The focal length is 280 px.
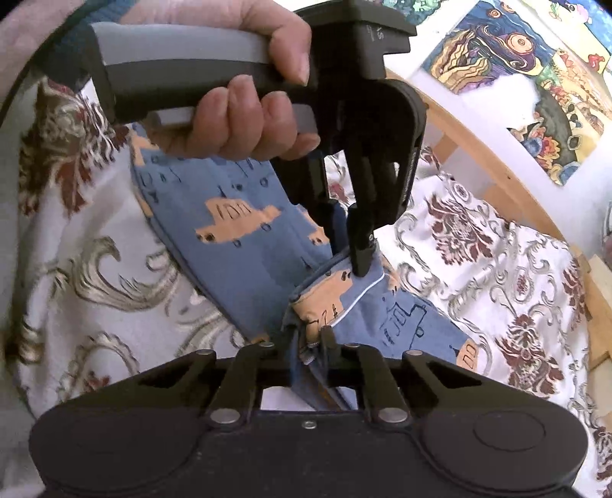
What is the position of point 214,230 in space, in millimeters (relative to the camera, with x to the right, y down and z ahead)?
(-76, -27, 219)

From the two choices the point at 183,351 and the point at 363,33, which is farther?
the point at 183,351

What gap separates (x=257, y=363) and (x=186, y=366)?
0.022m

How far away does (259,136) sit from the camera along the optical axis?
0.116 metres

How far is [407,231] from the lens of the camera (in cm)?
42.9

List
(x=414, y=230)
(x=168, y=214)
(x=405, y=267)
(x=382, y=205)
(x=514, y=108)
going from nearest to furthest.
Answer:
(x=382, y=205) → (x=168, y=214) → (x=405, y=267) → (x=414, y=230) → (x=514, y=108)

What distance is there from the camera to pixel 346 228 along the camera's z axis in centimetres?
20.7

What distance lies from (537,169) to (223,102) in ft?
2.864

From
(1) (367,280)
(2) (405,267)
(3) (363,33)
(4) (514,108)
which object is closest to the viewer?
(3) (363,33)

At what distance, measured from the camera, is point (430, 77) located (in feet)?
2.057

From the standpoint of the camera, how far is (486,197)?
65.9 centimetres

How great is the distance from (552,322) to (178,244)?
1.935 feet

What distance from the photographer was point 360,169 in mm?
166

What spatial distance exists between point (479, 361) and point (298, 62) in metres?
0.343

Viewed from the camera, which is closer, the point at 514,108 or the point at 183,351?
the point at 183,351

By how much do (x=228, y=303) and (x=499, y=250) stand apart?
0.521 metres

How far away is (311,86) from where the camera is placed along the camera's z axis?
5.08 inches

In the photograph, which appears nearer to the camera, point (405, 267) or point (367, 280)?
point (367, 280)

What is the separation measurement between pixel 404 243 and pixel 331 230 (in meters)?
0.231

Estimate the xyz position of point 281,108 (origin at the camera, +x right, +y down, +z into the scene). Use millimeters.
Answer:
(-12, -68, 112)

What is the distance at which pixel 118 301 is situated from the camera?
0.454 ft

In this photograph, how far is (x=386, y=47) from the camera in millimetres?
124

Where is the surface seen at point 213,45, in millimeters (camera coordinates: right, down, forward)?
(-38, -86, 84)
